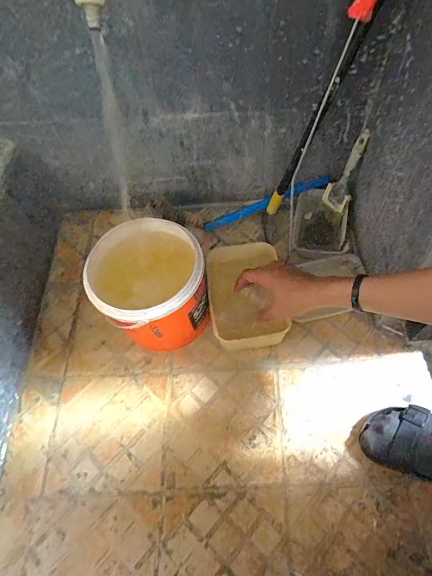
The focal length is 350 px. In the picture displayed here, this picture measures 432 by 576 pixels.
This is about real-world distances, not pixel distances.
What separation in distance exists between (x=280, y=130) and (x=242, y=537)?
0.717m

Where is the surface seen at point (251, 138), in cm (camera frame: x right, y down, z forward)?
(7.5, -29.9, 71.5)

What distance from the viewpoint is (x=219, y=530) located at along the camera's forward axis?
0.547 metres

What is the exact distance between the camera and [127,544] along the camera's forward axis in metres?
0.555

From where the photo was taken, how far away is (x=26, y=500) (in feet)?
1.951

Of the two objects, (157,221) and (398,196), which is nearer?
(398,196)

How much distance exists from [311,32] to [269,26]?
0.067 meters

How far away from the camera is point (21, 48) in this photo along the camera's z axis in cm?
58.9

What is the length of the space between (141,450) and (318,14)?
75.2cm

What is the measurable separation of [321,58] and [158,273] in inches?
17.91

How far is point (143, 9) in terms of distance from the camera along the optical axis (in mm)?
539

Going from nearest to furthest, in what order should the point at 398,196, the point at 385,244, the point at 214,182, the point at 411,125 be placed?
1. the point at 411,125
2. the point at 398,196
3. the point at 385,244
4. the point at 214,182

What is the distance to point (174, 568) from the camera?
1.732ft

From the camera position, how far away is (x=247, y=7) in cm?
53.4

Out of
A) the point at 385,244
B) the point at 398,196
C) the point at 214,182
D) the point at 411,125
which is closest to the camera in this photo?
the point at 411,125

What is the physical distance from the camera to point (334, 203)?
0.756m

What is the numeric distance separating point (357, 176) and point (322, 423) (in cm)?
49.4

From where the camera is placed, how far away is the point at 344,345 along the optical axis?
0.686 m

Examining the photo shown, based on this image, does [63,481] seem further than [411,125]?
Yes

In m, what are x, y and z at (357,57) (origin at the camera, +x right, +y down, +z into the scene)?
(0.239, -0.385, 0.581)

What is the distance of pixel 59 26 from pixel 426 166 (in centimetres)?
56.4

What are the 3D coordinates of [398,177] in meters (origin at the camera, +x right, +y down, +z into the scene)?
(0.293, -0.175, 0.544)
